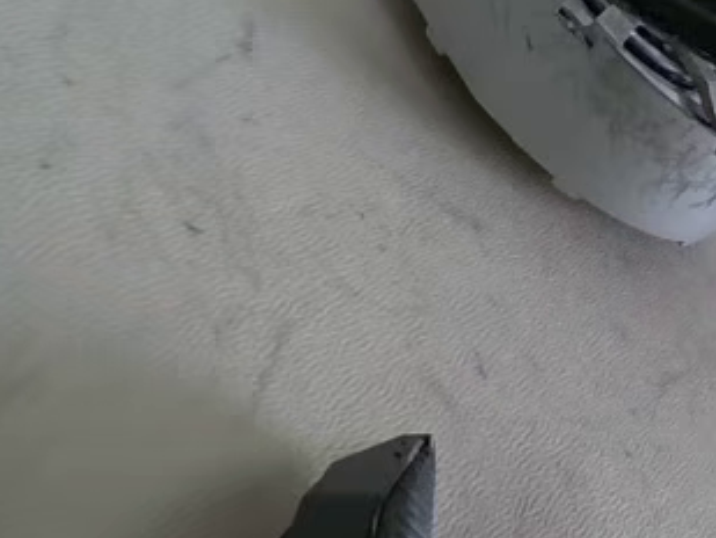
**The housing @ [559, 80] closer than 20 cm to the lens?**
yes

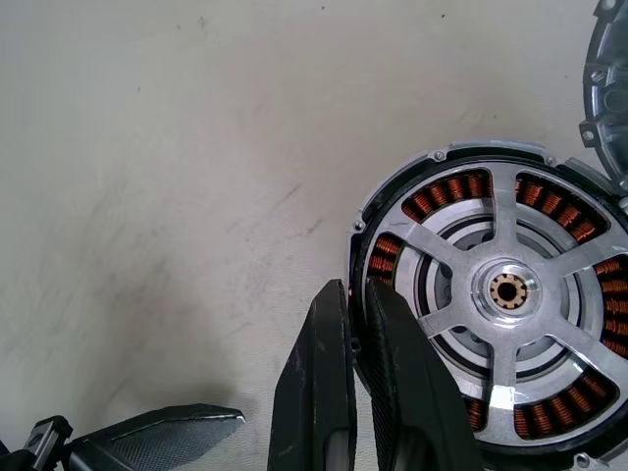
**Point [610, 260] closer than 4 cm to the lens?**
no

